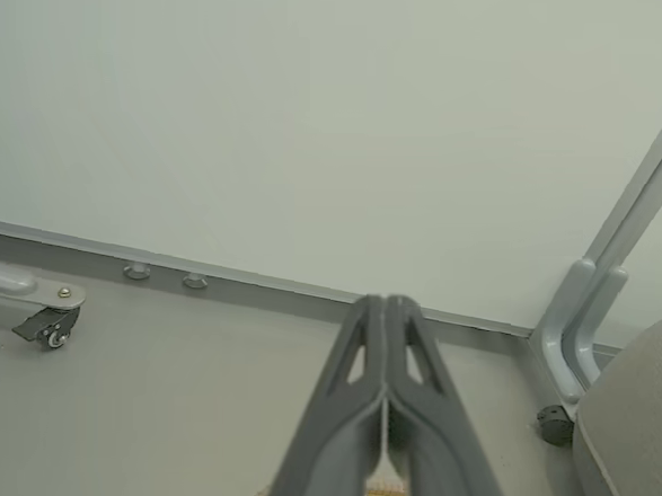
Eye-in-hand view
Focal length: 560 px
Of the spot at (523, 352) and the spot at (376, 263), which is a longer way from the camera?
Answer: Farther: the spot at (523, 352)
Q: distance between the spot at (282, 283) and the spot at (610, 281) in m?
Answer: Approximately 0.537 meters.
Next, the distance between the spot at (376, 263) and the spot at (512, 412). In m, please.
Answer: It's about 0.327 meters.
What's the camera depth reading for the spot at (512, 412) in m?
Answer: The spot at (512, 412) sits about 0.862 meters away.
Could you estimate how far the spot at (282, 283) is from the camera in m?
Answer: Roughly 0.861 meters.
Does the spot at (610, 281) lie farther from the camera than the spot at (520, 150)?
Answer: Yes.
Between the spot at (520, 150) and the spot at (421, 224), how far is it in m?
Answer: It's about 0.174 meters.
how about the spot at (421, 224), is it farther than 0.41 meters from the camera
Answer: Yes.
